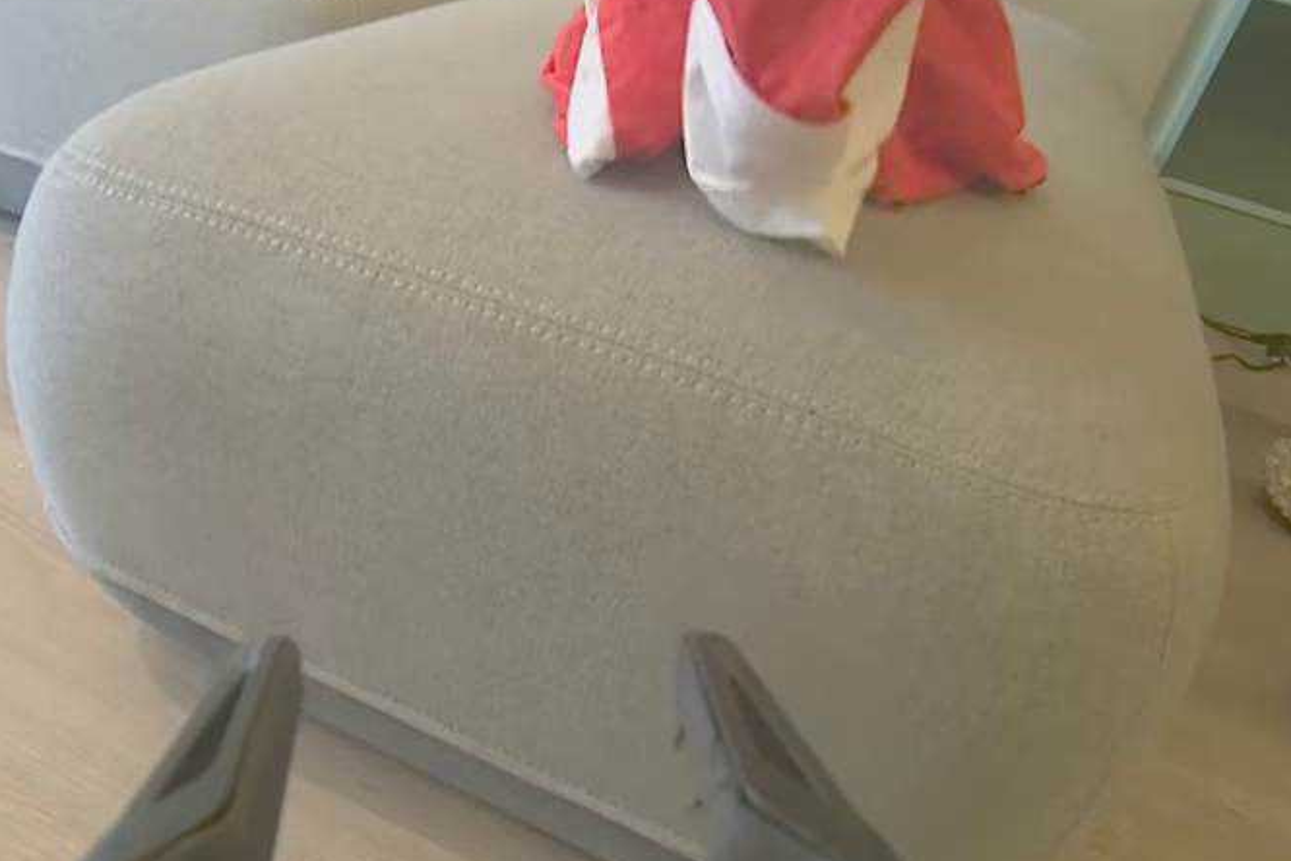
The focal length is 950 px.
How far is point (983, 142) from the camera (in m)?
0.417
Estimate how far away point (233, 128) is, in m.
0.438
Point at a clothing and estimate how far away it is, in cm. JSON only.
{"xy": [813, 55], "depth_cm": 31.4}
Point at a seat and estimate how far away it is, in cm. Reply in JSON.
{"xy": [541, 402], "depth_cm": 37.5}
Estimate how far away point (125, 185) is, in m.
0.431
